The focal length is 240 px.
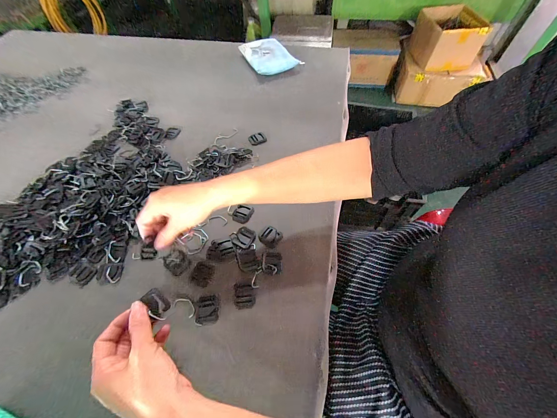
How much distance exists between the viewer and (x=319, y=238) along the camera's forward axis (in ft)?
1.272

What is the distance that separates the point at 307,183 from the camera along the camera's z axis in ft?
1.029

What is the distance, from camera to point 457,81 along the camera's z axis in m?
1.305

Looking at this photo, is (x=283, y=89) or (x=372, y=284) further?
(x=283, y=89)

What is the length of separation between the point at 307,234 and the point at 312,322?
130 millimetres

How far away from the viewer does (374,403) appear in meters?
0.348

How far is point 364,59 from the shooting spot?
57.06 inches

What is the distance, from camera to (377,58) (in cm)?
143.6

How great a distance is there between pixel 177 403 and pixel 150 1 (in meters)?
2.522

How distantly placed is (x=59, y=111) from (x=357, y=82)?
1.486 metres

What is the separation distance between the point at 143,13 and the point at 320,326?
271.7 cm

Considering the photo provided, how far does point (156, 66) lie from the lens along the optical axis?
27.76 inches

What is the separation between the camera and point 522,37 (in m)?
1.343

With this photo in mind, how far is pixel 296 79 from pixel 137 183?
0.479 m

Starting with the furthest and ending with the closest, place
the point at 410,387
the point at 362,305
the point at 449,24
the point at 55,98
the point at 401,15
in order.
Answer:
the point at 401,15, the point at 449,24, the point at 55,98, the point at 362,305, the point at 410,387

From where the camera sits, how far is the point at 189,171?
0.470 m

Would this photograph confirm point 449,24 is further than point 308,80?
Yes

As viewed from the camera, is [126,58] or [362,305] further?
[126,58]

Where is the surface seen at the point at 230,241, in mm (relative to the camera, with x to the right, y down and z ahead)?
(-77, 52, 386)

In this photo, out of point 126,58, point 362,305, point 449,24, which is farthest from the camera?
point 449,24

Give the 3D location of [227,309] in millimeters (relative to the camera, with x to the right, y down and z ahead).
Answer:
(-73, 142, 339)

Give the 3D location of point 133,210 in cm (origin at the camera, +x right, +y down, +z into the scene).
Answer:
(-25.2, 0.3, 41.4)

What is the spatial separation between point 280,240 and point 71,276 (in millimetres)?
327
